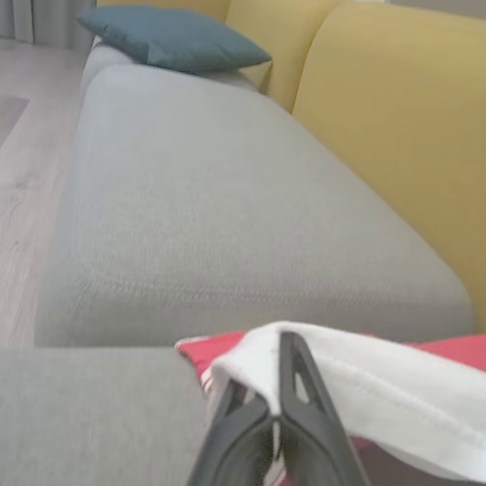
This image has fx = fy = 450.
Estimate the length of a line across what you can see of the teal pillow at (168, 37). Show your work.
True span ≈ 63.9 cm
Edge pixels: (77, 19), (270, 59)
Span in pixels = √((270 - 77)² + (59 - 19)²) = 197 px
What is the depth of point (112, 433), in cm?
25.3
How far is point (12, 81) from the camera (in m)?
2.027
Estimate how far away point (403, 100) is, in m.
0.883
